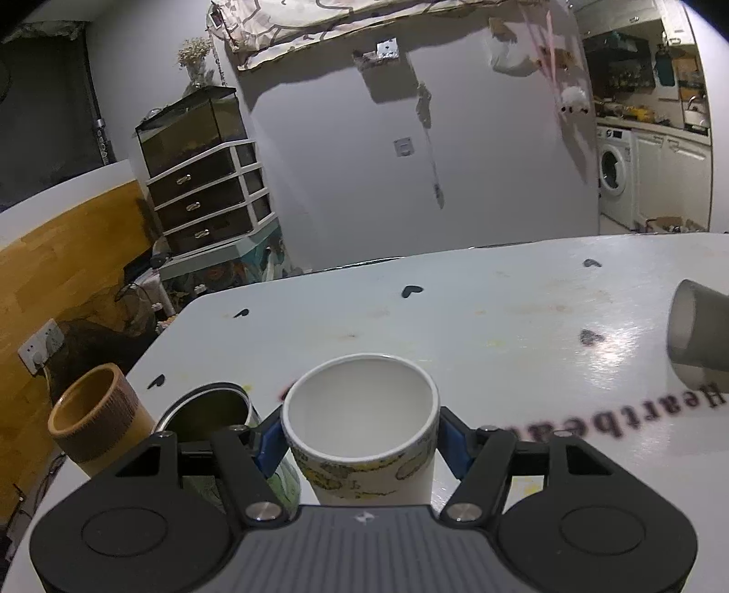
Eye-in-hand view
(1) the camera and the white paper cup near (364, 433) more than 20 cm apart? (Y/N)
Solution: N
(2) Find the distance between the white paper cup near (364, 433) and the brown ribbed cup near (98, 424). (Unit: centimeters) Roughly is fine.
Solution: About 16 cm.
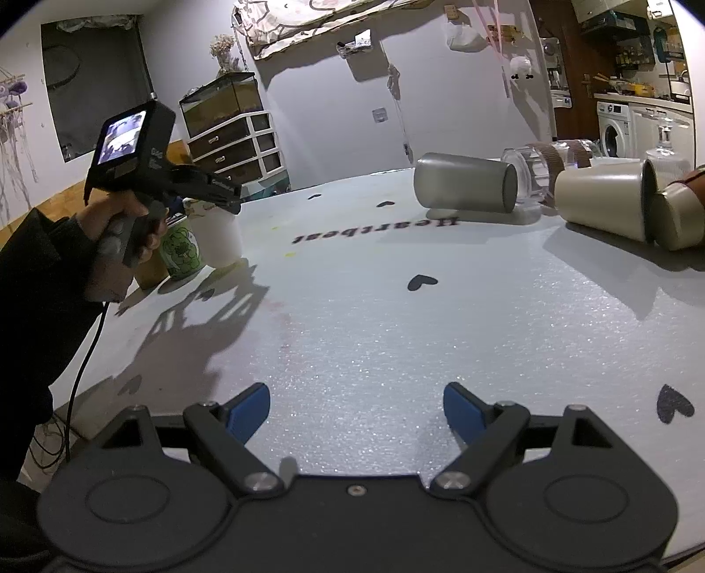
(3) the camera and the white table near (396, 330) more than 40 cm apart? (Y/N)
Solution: N
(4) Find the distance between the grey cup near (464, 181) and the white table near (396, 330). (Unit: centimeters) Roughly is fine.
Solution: About 22 cm.
